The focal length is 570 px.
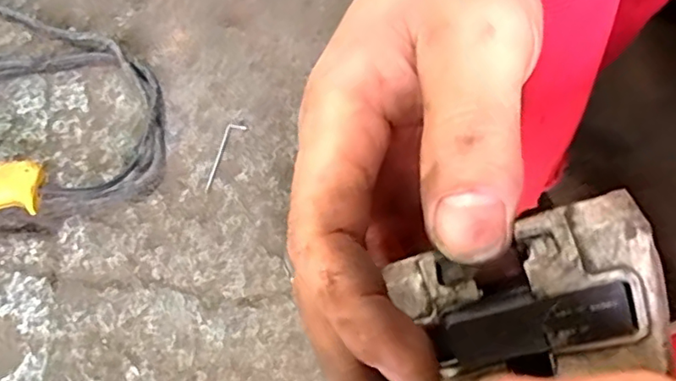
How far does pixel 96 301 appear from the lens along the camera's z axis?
1.519 feet

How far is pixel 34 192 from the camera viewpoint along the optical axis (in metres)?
0.47

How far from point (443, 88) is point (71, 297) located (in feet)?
1.36

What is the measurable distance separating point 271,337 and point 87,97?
324 millimetres

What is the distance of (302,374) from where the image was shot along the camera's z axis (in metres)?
0.45

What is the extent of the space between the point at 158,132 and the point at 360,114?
0.44 m

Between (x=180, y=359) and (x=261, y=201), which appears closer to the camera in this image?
(x=180, y=359)

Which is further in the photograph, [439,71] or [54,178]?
[54,178]

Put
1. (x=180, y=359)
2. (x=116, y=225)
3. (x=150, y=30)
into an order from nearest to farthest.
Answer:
(x=180, y=359) < (x=116, y=225) < (x=150, y=30)

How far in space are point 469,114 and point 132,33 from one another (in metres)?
0.60

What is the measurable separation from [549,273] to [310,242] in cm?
5.8

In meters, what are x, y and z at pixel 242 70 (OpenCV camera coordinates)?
(-0.107, -0.133, 0.635)

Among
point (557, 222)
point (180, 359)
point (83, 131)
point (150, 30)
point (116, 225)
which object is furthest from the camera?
point (150, 30)

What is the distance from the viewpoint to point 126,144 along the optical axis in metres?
0.56

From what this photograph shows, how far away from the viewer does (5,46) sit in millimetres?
620

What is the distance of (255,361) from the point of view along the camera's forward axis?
0.45 meters

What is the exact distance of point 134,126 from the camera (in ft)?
1.88

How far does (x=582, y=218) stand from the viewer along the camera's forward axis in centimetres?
14.6

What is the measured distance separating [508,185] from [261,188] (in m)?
0.42

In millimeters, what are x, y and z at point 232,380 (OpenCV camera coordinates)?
(-83, 149, 441)

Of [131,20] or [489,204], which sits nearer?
[489,204]

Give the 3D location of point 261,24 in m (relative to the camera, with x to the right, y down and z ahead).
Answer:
(-0.092, -0.198, 0.685)

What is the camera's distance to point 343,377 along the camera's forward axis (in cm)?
16.7
